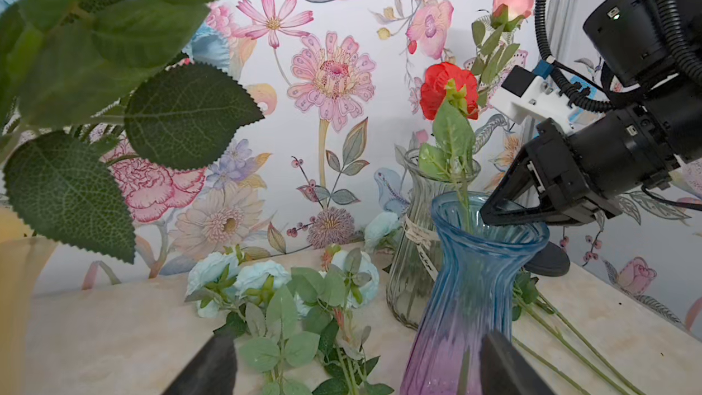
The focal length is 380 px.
Q: How far are the fingers' ends from the vase at (485, 253), in centimeters?
A: 24.4 centimetres
